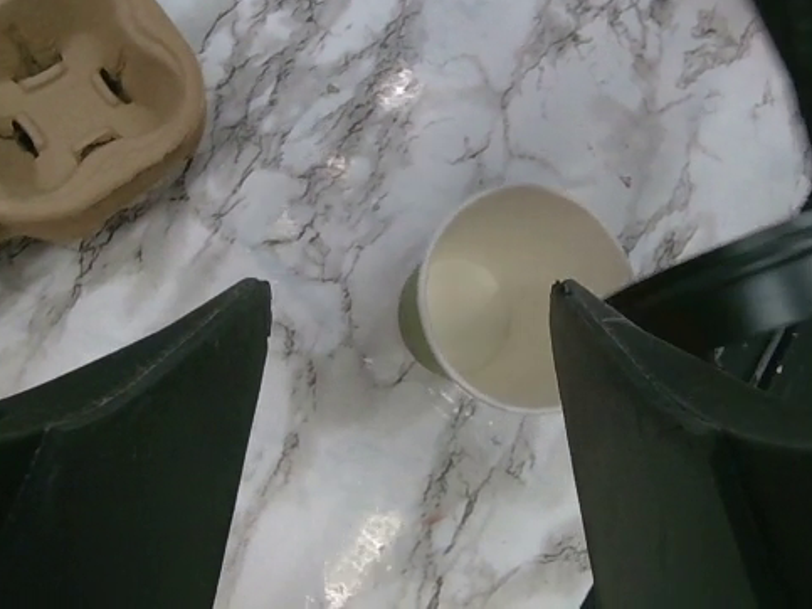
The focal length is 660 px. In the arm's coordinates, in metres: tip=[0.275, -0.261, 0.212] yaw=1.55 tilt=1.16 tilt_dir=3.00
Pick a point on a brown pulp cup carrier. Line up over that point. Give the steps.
Brown pulp cup carrier: at (49, 86)
Spot straight below the gripper: (323, 351)
Gap right in the image ≈ -0.132 m
Gap up in the image ≈ 0.113 m
Image right, in the arm's axes = (cos(yaw), sin(yaw)) = (cos(1.55), sin(1.55)) = (0.021, 1.000)
Image up, in the arm's axes = (-sin(yaw), cos(yaw)) = (-1.000, 0.021)
Move = gap right × image right + gap up × image up = -0.132 × (0.021, 1.000) + 0.113 × (-1.000, 0.021) = (-0.116, -0.130) m
New position = tip + move = (0.275, -0.261) + (-0.116, -0.130) = (0.159, -0.391) m
Distance to move = √((-0.116)² + (-0.130)²) = 0.174 m
Already lined up (within 0.02 m)? 0.174 ≥ 0.02, so no
